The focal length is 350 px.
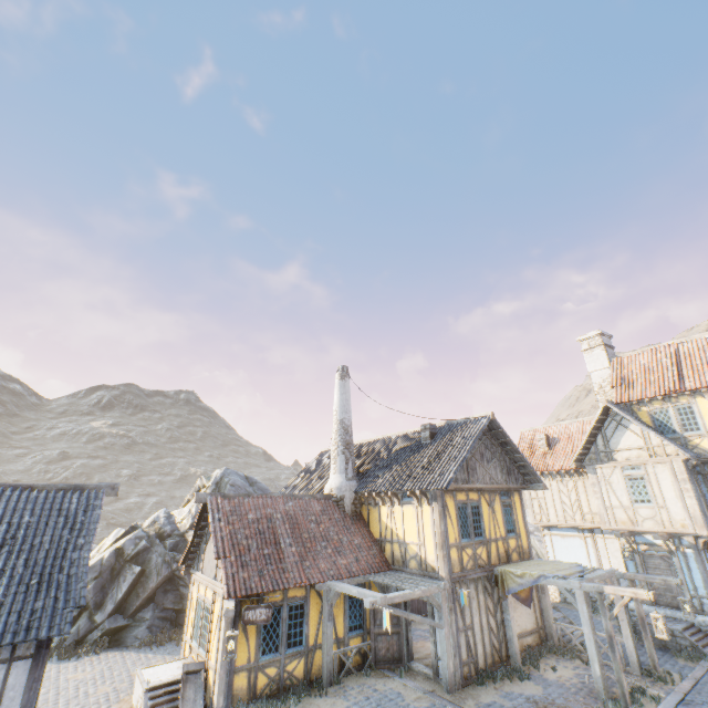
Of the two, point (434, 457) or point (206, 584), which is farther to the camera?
point (434, 457)

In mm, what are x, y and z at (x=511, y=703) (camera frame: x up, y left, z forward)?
(-10167, -4592, 10312)

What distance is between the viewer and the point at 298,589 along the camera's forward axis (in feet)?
39.6

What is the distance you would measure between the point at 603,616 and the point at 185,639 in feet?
45.9

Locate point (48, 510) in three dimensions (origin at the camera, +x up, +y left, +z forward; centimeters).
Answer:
(-422, 825, 955)

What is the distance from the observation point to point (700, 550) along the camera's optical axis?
1484 cm

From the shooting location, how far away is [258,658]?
35.1ft

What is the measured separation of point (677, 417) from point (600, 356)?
5.48m

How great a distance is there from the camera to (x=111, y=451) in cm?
7356

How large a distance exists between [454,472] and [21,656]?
481 inches

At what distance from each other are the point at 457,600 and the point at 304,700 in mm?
5595

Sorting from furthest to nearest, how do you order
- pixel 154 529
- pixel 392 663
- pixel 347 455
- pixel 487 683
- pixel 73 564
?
1. pixel 154 529
2. pixel 347 455
3. pixel 392 663
4. pixel 487 683
5. pixel 73 564

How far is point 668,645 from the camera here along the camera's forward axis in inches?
539

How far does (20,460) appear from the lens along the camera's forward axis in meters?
60.3

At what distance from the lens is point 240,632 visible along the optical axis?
420 inches

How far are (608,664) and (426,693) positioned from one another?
696 centimetres

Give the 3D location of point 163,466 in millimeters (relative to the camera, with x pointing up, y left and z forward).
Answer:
(-23710, 40295, 74750)

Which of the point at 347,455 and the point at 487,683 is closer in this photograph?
the point at 487,683

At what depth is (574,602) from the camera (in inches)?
448

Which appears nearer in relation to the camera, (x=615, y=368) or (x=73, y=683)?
(x=73, y=683)

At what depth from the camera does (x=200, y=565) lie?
13312 mm

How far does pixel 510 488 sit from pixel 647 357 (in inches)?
434

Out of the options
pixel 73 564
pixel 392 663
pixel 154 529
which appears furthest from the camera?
pixel 154 529
